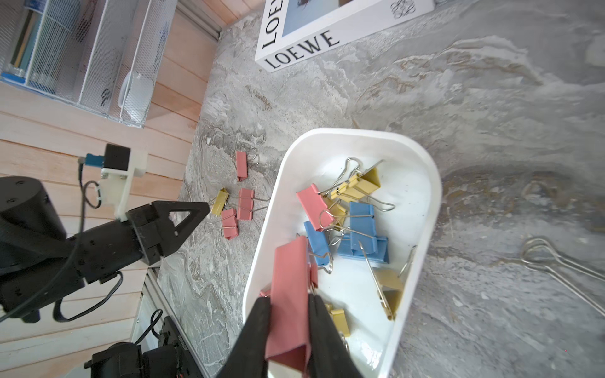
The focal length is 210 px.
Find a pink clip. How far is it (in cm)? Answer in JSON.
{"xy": [312, 201], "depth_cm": 25.9}
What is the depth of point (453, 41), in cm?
21.7
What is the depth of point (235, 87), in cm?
50.1
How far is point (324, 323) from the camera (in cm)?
7.3
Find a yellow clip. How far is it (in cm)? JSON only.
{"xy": [223, 194], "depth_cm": 42.9}
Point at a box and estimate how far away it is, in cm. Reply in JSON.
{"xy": [305, 28], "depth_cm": 31.4}
